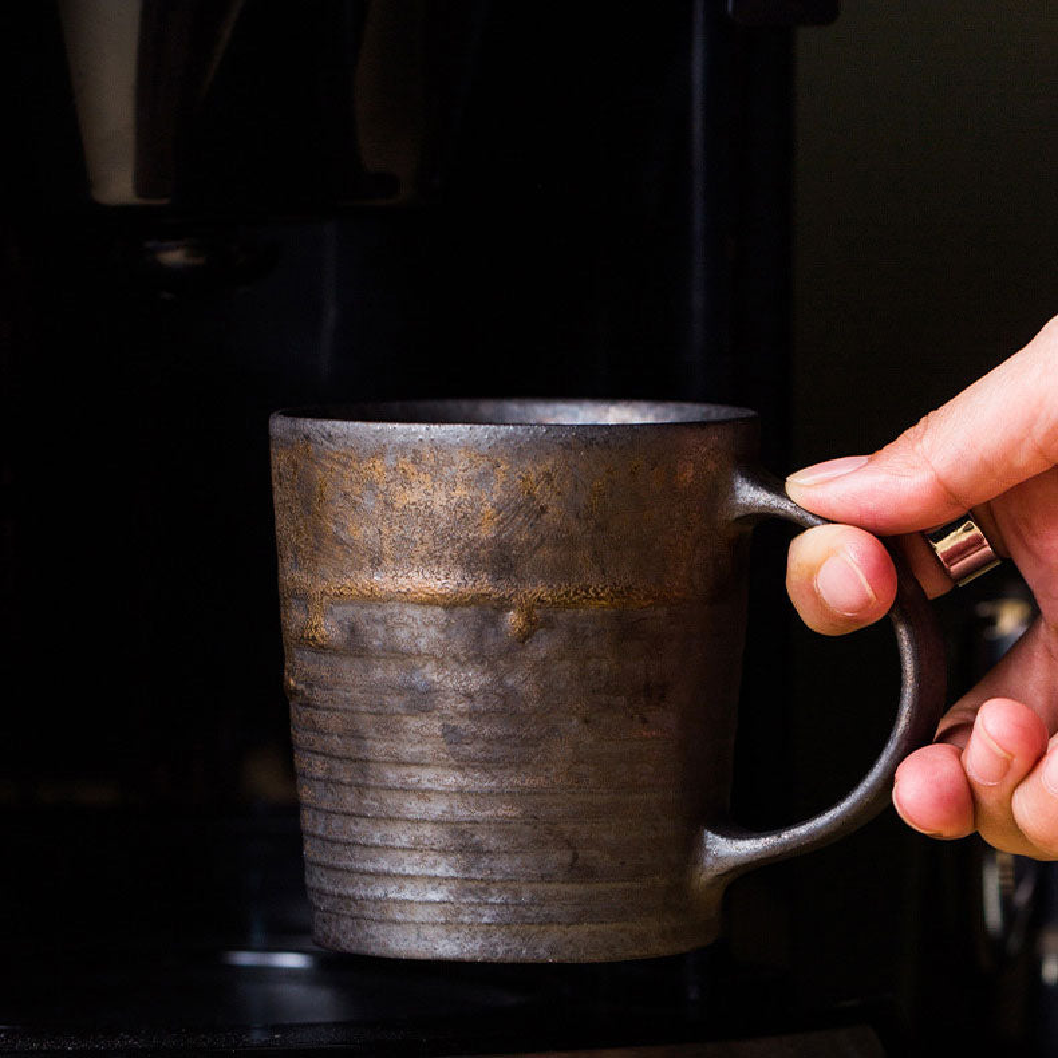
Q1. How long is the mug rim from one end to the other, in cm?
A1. 9.1cm, roughly.

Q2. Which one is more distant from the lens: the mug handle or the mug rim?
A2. The mug rim.

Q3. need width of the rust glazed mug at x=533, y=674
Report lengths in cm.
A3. I'd say 9.6cm.

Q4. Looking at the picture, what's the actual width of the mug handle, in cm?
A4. That'd be about 4.1cm.

